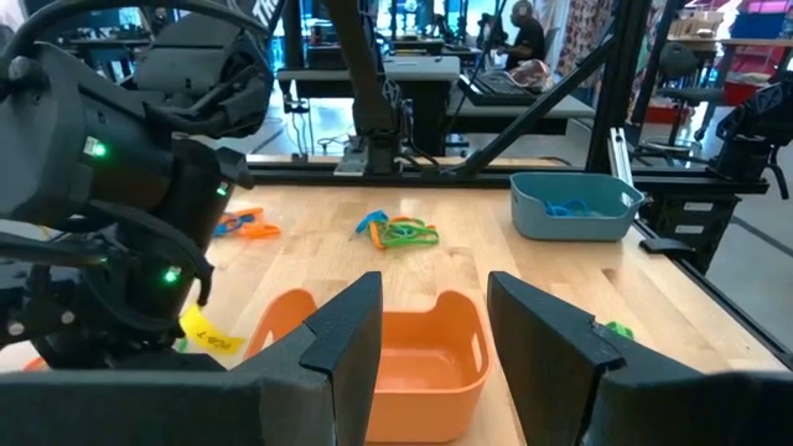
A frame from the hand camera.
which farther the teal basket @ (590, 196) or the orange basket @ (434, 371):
The teal basket
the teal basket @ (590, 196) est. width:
6 inches
